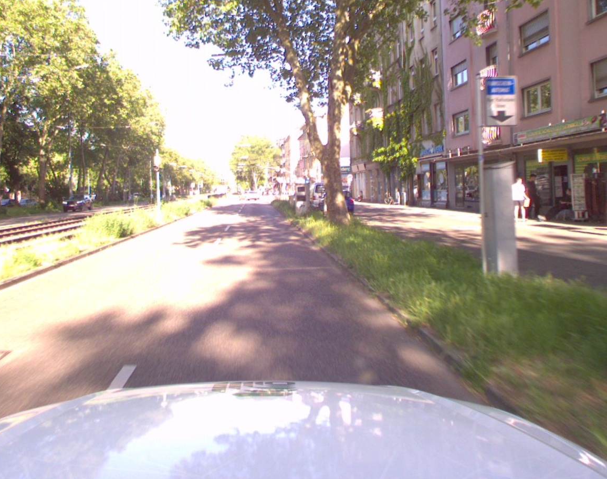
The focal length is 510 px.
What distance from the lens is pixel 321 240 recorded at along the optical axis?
1405cm

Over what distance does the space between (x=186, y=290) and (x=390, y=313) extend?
3176mm

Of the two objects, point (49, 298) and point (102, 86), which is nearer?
point (49, 298)

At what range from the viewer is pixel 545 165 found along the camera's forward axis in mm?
23066

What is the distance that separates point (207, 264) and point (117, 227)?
552 centimetres

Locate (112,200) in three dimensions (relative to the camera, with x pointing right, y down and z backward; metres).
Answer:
(-30.24, -5.93, -76.78)

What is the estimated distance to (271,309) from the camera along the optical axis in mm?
6765

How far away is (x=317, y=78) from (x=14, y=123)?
147ft

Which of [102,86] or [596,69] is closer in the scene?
[596,69]

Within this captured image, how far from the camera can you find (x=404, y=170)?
41.2 metres

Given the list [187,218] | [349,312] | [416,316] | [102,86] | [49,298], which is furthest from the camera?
[102,86]

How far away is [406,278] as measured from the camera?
24.8ft

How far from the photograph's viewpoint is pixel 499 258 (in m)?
11.2

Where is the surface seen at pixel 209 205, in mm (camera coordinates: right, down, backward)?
(-8510, -2965, -44140)

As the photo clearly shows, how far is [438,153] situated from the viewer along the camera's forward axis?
1367 inches

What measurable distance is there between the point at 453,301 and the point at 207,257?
7.34 m

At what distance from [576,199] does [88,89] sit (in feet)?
117

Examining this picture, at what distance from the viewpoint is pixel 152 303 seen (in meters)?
7.03

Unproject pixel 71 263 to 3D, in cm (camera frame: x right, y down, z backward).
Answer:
(-504, 53, -1059)

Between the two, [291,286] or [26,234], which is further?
[26,234]

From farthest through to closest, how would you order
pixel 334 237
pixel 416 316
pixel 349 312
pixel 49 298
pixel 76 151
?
pixel 76 151 → pixel 334 237 → pixel 49 298 → pixel 349 312 → pixel 416 316

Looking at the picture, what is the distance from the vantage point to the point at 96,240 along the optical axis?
509 inches

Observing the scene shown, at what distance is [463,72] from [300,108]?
13.4 meters
